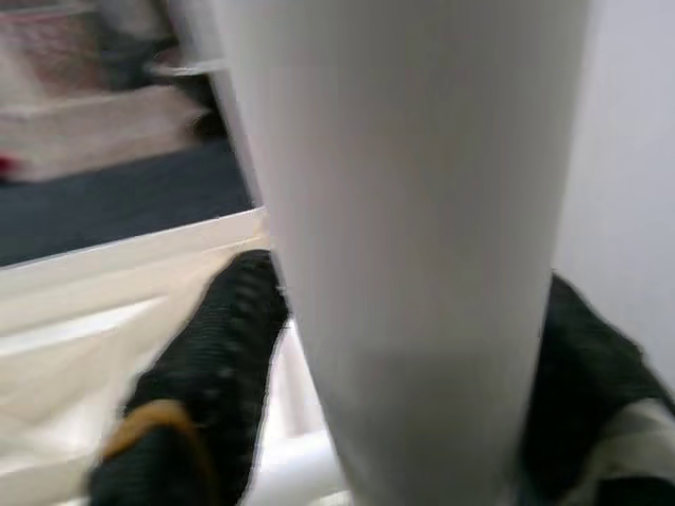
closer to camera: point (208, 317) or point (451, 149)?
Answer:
point (451, 149)
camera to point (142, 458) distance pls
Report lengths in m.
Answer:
0.058
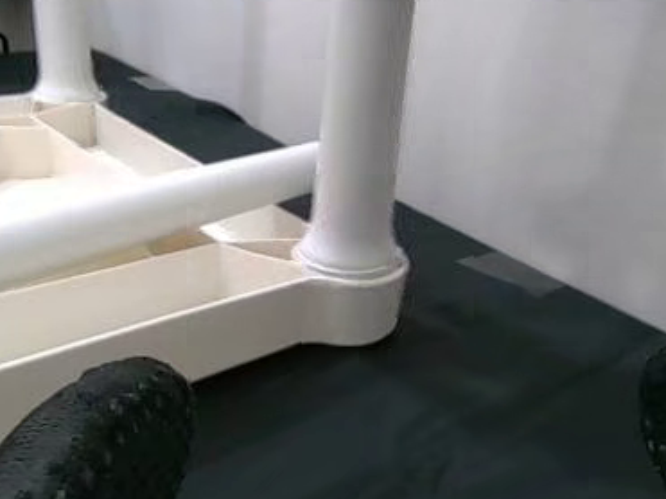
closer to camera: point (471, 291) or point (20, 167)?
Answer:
point (471, 291)
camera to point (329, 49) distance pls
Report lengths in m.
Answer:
0.334
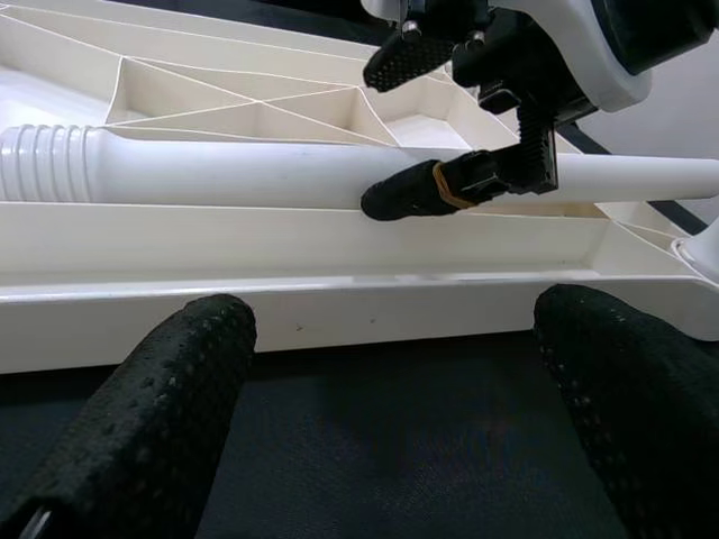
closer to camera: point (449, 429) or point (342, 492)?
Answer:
point (342, 492)
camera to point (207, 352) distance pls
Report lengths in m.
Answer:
0.074
